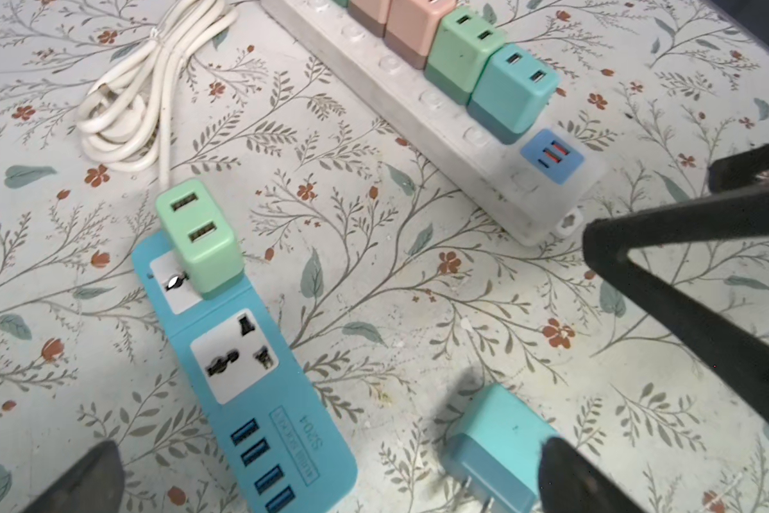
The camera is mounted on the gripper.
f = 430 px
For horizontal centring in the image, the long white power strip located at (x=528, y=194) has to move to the left.
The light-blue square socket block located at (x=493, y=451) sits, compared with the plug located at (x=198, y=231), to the right in the photo.
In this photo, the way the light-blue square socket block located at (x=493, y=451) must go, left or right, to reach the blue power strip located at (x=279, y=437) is left.
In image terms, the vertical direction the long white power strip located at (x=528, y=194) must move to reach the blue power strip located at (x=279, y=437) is down.
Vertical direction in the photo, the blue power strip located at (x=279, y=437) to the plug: up.
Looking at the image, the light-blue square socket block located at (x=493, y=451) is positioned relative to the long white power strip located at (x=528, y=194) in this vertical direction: down.
